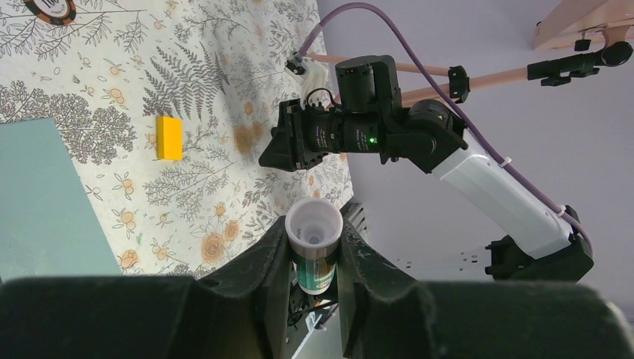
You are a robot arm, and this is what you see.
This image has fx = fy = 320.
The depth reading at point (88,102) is 12.4 inches.
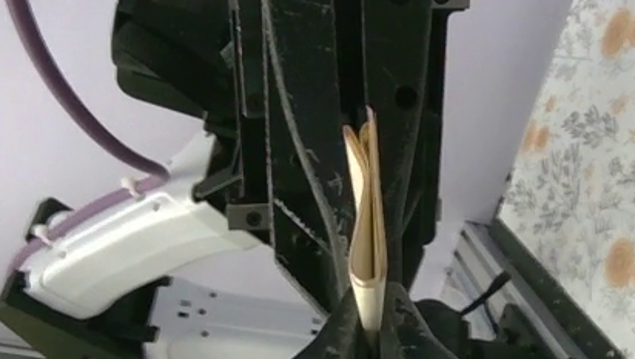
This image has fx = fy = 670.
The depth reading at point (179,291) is 20.9 inches.
